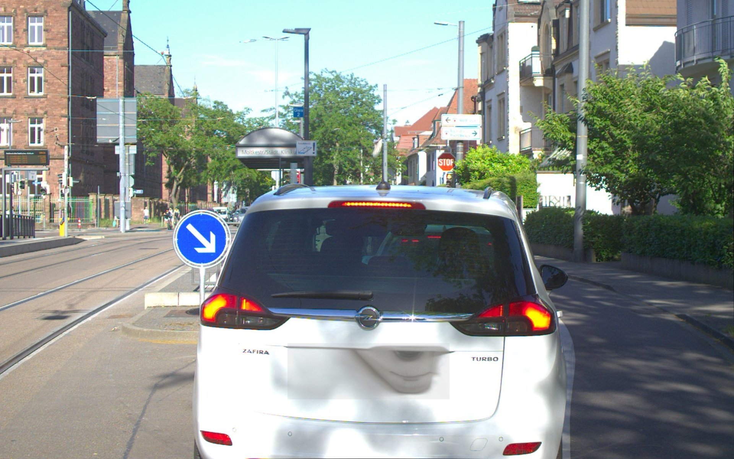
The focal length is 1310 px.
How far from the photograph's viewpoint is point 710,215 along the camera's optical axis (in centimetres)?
2930

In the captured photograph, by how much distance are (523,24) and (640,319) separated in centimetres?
4968

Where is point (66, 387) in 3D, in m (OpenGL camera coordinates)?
(-2.50, -1.36, -11.00)

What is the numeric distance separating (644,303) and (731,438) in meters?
13.0

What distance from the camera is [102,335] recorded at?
50.1ft

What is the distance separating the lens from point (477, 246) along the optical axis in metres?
6.00

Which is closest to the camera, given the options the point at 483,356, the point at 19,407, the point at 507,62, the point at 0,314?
the point at 483,356

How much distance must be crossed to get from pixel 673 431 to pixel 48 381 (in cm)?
539

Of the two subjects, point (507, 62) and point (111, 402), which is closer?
point (111, 402)

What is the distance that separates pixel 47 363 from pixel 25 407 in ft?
9.04

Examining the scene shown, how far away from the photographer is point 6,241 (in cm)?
4387

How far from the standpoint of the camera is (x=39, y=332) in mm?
15751

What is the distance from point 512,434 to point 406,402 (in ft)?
1.60

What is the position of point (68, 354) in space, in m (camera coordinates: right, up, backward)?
(-3.03, -1.32, -13.40)

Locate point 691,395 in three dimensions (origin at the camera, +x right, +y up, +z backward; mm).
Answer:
(2794, -1451, -11196)

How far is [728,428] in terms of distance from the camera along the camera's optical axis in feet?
31.5

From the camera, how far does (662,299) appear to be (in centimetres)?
2266

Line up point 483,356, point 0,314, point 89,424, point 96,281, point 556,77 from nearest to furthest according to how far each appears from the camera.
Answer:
1. point 483,356
2. point 89,424
3. point 0,314
4. point 96,281
5. point 556,77

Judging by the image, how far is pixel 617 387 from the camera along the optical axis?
38.0 ft

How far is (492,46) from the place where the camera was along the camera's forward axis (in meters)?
75.9

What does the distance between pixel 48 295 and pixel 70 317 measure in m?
4.87

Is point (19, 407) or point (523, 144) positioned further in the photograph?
point (523, 144)

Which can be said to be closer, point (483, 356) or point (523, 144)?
point (483, 356)
